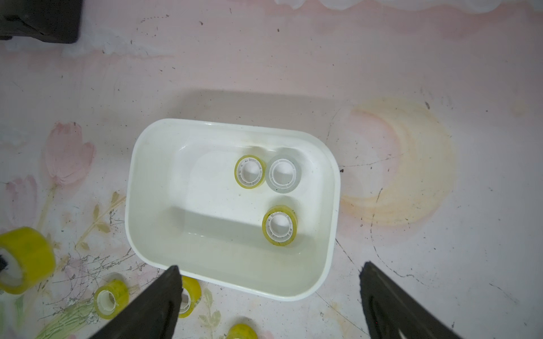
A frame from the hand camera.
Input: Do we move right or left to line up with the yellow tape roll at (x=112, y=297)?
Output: left
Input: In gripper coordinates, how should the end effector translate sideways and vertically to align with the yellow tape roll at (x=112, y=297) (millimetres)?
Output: 247 left, then 217 down
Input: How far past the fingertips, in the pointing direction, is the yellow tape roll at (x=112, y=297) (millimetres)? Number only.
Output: 116
